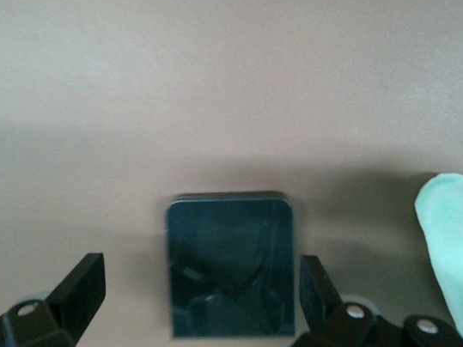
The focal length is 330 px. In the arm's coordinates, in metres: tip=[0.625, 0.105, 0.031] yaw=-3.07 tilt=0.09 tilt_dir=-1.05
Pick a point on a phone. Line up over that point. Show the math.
Phone: pixel (228, 265)
Spot straight below the gripper: (209, 245)
Gap right in the picture ≈ 0.011 m
Gap up in the picture ≈ -0.012 m
Picture right, in the arm's axes = (cos(yaw), sin(yaw)) = (cos(-3.07), sin(-3.07)) = (-0.997, -0.072)
Picture up, in the arm's axes = (-sin(yaw), cos(yaw)) = (0.072, -0.997)
Move = gap right × picture right + gap up × picture up = 0.011 × (-0.997, -0.072) + (-0.012) × (0.072, -0.997) = (-0.012, 0.011) m
New position = tip + move = (0.625, 0.105) + (-0.012, 0.011) = (0.613, 0.116) m
Distance to move = √((-0.012)² + 0.011²) = 0.016 m
Lined up before the move (within 0.02 m)? 0.016 < 0.02, so yes
